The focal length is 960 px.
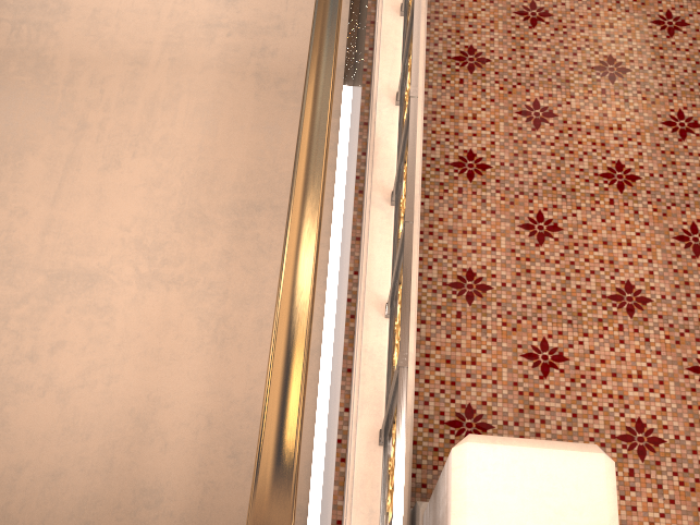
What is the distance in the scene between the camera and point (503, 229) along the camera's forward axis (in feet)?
11.9

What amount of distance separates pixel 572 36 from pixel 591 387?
161 cm

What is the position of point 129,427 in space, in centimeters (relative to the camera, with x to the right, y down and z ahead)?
(-147, 109, 625)

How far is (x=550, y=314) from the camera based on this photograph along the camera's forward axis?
3443 mm

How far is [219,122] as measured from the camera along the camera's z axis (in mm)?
7678

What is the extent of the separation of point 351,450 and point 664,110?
2.01 metres

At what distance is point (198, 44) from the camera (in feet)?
26.6

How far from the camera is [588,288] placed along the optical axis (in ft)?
11.5

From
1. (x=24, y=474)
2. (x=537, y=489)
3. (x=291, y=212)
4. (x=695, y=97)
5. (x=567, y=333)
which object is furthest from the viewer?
(x=24, y=474)

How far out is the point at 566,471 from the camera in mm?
2270

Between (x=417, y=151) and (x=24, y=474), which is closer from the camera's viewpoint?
(x=417, y=151)

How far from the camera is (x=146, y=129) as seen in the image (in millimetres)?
7604

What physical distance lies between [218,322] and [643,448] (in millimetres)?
4009

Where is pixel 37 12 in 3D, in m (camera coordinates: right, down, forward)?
(-2.63, -2.09, 8.20)

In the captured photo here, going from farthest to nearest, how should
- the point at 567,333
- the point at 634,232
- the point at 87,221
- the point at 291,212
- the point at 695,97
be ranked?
1. the point at 87,221
2. the point at 695,97
3. the point at 634,232
4. the point at 567,333
5. the point at 291,212

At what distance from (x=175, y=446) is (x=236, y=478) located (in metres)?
0.47

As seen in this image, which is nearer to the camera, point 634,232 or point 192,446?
point 634,232

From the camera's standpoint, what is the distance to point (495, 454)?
7.48ft

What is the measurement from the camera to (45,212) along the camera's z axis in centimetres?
713

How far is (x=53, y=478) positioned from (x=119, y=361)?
0.93 meters

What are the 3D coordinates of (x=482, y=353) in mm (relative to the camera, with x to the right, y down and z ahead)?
(459, 317, 3343)

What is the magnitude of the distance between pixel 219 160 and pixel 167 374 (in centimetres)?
185

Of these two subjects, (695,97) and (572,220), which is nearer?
(572,220)
